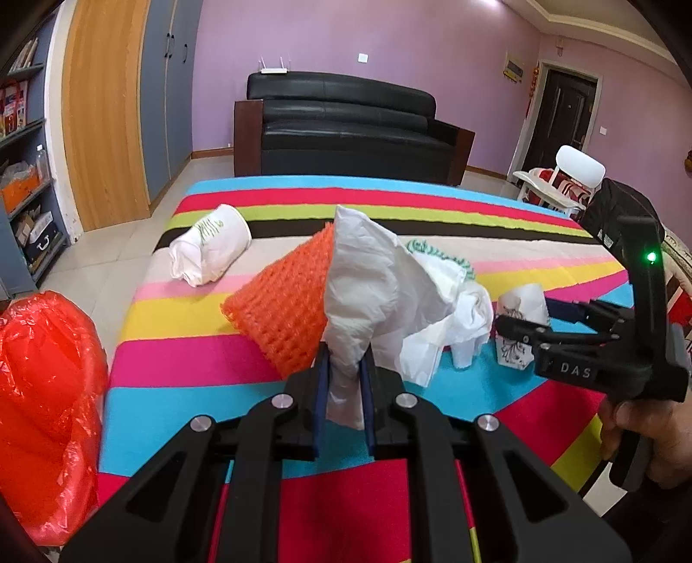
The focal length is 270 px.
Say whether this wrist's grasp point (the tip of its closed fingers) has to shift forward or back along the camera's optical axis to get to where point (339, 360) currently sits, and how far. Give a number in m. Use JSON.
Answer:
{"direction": "back", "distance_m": 0.029}

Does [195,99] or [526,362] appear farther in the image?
[195,99]

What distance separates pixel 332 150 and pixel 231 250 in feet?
5.260

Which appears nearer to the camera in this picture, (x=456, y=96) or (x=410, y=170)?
(x=410, y=170)

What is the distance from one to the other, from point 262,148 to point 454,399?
168.9cm

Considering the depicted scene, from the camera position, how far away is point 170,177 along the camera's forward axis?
136.3cm

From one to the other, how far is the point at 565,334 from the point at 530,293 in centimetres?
6.3

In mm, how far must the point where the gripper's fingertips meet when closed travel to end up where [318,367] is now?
40

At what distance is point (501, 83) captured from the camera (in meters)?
2.068

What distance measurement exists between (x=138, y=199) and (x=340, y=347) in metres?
1.460

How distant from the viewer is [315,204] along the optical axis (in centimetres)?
36.2

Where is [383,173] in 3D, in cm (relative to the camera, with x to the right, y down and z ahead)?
(28.1, -81.2, 181.2)

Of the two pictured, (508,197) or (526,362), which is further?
(508,197)

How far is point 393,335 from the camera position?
10.7 centimetres

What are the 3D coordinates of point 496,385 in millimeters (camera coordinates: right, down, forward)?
(121, 80, 177)

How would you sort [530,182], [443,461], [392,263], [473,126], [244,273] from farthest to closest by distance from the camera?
[473,126]
[530,182]
[244,273]
[392,263]
[443,461]

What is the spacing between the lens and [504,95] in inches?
85.92

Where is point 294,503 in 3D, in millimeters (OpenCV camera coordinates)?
(-26, 114, 103)

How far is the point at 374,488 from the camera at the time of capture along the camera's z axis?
0.115 metres

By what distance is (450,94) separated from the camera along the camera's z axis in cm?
212.4

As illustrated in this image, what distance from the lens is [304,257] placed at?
7.03 inches

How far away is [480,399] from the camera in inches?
6.57

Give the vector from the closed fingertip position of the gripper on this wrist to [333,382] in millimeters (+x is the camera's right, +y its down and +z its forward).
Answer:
(-4, 6, -24)

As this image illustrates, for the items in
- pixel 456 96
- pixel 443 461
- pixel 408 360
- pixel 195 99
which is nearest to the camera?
pixel 443 461

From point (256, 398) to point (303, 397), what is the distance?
0.089m

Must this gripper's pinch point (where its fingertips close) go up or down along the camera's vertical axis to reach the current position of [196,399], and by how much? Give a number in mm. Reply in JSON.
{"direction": "down", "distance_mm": 37}

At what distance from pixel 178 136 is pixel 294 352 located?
6.741 feet
